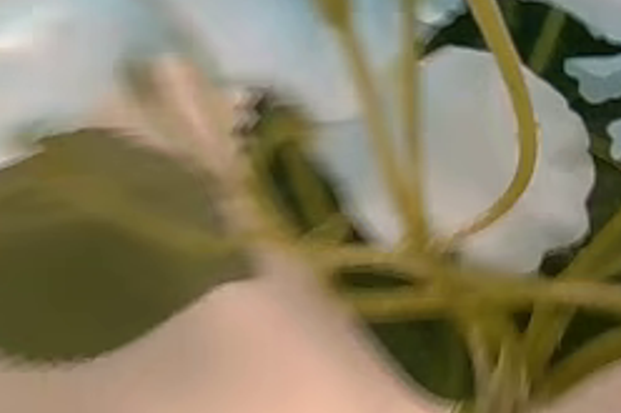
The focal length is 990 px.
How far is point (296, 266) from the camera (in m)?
0.183
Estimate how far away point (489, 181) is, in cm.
16.0
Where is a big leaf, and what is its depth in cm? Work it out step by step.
Pixel: (76, 246)
Endpoints: (24, 161), (126, 342)
Size in pixels = sqrt((126 - 24)**2 + (342 - 161)**2) = 208 px
Real size ~ 4.5 cm
Distance from the camera = focal length * real size / size in pixels = 990 * 4.5 / 208 = 21.4 cm
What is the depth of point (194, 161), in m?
0.192
